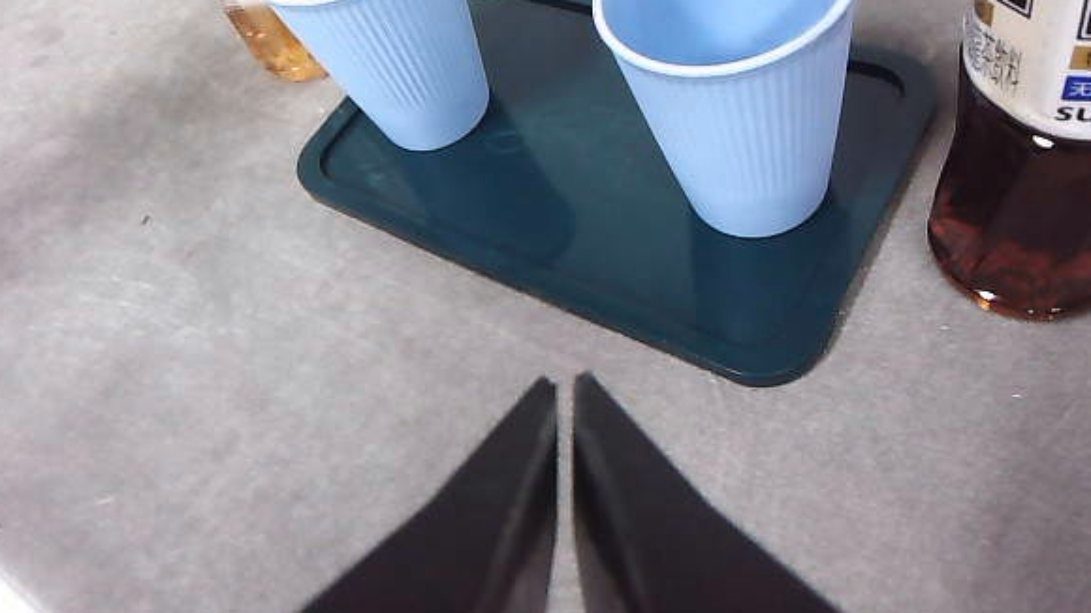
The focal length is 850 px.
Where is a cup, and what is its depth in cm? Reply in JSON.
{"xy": [723, 6], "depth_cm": 31.8}
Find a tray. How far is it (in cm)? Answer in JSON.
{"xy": [555, 202], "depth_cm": 36.8}
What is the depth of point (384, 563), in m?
0.076
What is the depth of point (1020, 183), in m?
0.239
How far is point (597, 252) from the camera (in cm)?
34.7
